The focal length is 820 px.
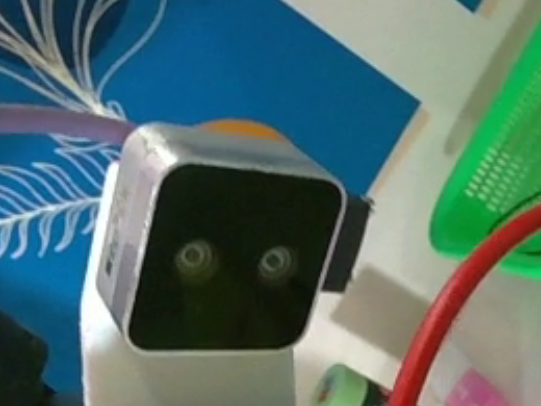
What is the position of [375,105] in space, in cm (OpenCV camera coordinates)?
(10.5, -9.6, 81.2)

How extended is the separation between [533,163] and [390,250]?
0.17 m

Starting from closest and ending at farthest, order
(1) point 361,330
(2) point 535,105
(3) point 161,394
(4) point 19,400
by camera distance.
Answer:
1. (3) point 161,394
2. (4) point 19,400
3. (2) point 535,105
4. (1) point 361,330

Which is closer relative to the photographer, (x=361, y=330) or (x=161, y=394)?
(x=161, y=394)

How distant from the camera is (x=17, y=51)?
0.74m

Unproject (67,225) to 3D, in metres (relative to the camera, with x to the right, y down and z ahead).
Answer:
(-0.176, 0.022, 0.747)

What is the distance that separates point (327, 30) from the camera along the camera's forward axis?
2.621 feet

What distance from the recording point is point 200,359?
0.17 m

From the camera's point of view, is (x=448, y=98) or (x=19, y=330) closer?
(x=19, y=330)

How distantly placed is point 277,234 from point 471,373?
53.5 cm

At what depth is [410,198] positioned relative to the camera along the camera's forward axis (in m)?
0.82

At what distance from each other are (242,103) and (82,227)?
185mm

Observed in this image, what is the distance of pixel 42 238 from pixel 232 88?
216mm

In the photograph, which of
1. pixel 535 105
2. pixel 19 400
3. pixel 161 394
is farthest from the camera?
pixel 535 105

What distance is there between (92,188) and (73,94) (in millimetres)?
83

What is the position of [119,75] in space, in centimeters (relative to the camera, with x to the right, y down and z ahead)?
(-13.1, -11.1, 75.6)

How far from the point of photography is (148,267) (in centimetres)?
15.8

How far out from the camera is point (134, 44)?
75.9cm

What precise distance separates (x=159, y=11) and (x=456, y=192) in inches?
12.27

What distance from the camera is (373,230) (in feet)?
2.68

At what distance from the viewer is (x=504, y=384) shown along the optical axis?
64.8 centimetres

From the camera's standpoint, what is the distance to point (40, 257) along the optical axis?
743mm
